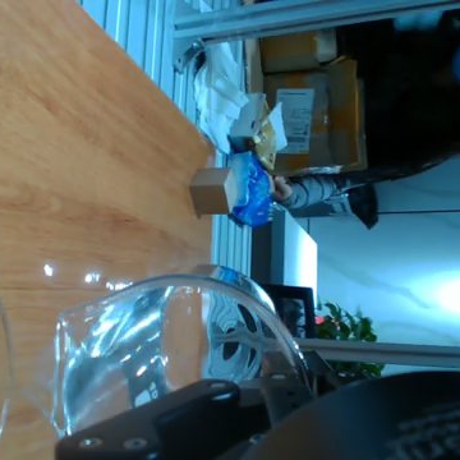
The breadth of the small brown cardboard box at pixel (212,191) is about 3 in.
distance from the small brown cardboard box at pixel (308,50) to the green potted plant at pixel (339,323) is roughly 53 in
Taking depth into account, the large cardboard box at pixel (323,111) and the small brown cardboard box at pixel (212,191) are 20 in apart.
